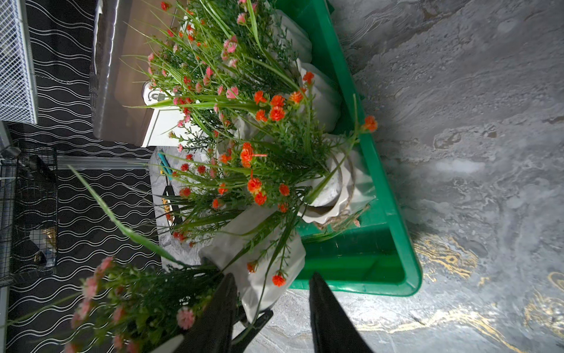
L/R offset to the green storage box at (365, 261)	10.5 cm right
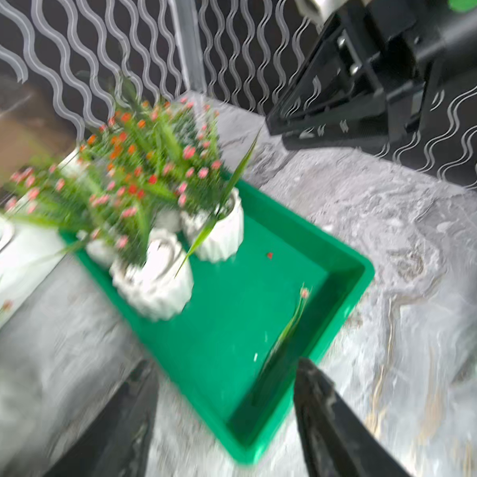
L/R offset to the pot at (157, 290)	8.2 cm left
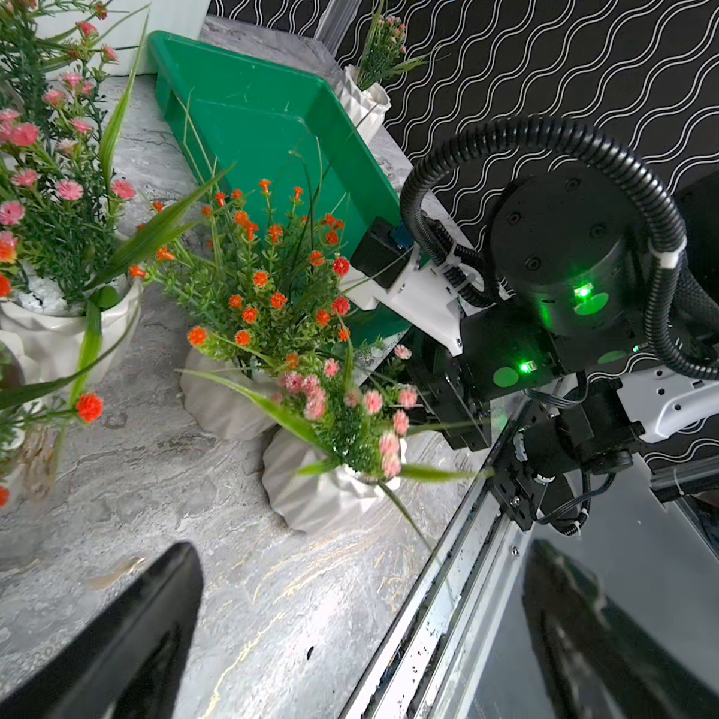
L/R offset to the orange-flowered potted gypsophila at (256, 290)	6.2 cm left
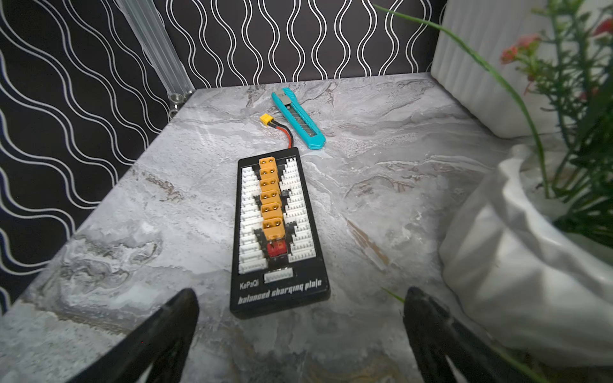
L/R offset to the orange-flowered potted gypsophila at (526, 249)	9.8 cm right
